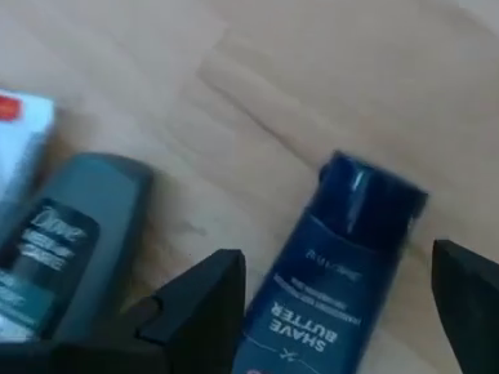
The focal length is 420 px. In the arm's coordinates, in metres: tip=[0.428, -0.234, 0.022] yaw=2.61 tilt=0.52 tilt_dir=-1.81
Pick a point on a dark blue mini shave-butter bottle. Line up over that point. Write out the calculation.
Dark blue mini shave-butter bottle: pixel (315, 306)
Where the gripper would land: (335, 255)
Error right in the image ≈ -0.006 m
Error up in the image ≈ -0.014 m
Image right, in the arm's axes = (cos(yaw), sin(yaw)) = (cos(2.61), sin(2.61)) = (-0.862, 0.507)
Image up, in the arm's axes = (-sin(yaw), cos(yaw)) = (-0.507, -0.862)
Move = error right · image right + error up · image up = -0.006 · (-0.862, 0.507) + (-0.014) · (-0.507, -0.862) = (0.012, 0.009) m
New position = tip + move = (0.428, -0.234) + (0.012, 0.009) = (0.440, -0.225) m
Length of the move = √(0.012² + 0.009²) = 0.015 m
Lined up already (within 0.02 m)? 0.015 < 0.02, so yes
